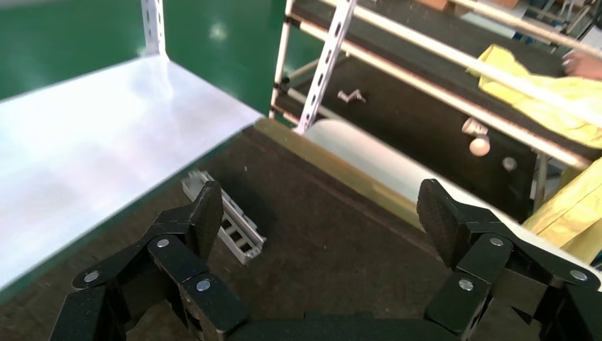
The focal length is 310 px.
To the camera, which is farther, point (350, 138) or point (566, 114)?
point (566, 114)

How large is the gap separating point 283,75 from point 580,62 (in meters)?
1.081

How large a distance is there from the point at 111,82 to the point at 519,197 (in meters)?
1.410

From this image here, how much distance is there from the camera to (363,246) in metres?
0.394

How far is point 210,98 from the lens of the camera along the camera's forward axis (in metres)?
0.730

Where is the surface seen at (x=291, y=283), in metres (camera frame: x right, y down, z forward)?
(-0.012, 0.121, 0.343)

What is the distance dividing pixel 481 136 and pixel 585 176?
600 millimetres

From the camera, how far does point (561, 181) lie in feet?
3.095

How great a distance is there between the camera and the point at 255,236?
13.76 inches

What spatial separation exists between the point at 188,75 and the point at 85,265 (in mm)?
572

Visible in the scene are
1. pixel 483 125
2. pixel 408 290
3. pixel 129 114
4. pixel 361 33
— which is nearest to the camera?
pixel 408 290

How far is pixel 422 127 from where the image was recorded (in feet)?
4.478

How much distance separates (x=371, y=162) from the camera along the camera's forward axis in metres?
0.577

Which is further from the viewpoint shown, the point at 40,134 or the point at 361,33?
the point at 361,33

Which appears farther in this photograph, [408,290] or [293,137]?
[293,137]

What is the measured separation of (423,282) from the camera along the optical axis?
0.375 m

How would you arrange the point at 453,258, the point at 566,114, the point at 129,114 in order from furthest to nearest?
the point at 566,114 → the point at 129,114 → the point at 453,258

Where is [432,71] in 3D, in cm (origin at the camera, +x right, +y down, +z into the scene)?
(38.1, -30.0, 89.5)

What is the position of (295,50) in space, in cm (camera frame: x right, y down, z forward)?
(-3.4, -69.1, 171.4)

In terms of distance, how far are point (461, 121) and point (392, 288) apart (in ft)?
4.425

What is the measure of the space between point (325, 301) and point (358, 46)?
0.844 metres

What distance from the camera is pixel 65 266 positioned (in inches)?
12.04

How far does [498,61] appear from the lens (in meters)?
0.932
